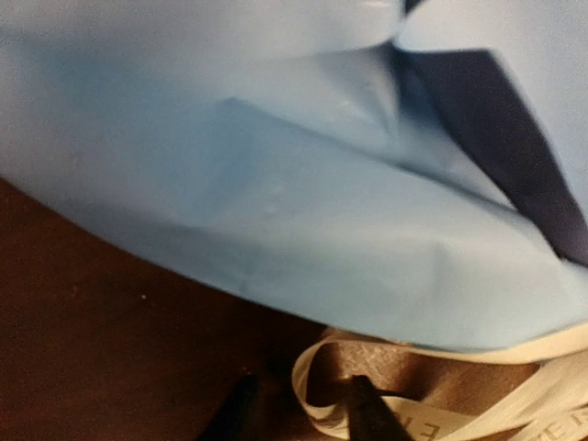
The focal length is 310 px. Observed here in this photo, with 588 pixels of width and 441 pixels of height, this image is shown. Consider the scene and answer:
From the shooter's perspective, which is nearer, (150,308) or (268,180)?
(268,180)

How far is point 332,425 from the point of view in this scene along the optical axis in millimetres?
100

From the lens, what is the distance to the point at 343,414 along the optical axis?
0.101 m

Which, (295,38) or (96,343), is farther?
(96,343)

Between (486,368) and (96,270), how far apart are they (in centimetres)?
16.3

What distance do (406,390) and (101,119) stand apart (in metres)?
0.127

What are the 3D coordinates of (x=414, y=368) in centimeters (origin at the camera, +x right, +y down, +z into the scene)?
(4.4, 5.4, 10.8)

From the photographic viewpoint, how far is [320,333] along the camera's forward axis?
103 mm

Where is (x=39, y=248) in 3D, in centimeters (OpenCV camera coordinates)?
(-9.9, 0.7, 8.7)

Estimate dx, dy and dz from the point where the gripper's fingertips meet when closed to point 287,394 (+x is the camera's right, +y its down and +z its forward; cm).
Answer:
(-0.6, 0.6, 0.7)

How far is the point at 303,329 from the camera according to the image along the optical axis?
0.335ft

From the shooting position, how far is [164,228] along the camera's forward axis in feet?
0.115

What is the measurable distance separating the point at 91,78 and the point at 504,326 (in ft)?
0.259

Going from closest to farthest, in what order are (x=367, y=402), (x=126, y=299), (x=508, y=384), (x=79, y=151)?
(x=79, y=151)
(x=367, y=402)
(x=126, y=299)
(x=508, y=384)

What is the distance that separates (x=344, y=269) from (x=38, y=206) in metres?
0.118

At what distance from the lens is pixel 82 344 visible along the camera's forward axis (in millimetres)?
89

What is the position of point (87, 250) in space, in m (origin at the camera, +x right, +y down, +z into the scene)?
(-0.076, 0.007, 0.091)

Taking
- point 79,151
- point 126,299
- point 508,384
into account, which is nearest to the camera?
point 79,151

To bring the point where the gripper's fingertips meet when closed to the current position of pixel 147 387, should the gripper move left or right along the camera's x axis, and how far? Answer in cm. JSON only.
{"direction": "left", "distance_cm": 5.7}

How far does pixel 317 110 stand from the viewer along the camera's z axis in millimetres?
41

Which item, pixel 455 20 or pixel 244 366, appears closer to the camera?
pixel 455 20

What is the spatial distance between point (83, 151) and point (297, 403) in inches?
4.07

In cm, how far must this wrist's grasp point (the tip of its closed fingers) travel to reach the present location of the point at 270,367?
1.5

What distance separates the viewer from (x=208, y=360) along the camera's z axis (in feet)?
0.316

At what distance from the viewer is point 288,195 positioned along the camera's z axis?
0.036 m

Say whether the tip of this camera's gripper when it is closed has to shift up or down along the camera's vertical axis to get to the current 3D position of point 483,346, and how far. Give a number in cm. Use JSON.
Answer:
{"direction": "up", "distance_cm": 3.0}

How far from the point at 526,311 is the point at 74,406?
14.8cm
